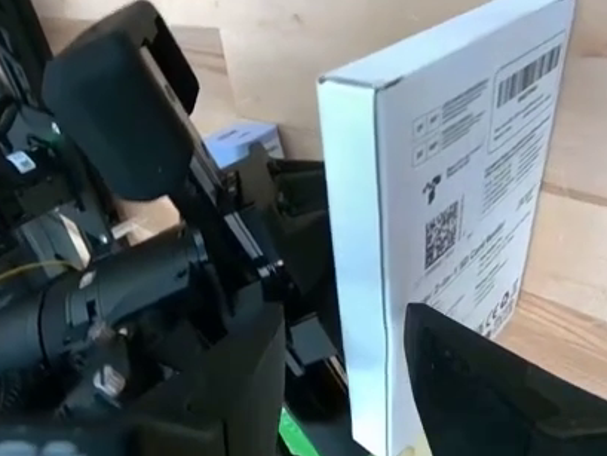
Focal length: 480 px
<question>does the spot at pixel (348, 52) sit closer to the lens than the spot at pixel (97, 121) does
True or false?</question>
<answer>False.</answer>
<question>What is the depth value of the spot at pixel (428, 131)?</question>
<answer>9.5cm.</answer>
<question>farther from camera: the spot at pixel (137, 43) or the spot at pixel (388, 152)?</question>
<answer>The spot at pixel (137, 43).</answer>
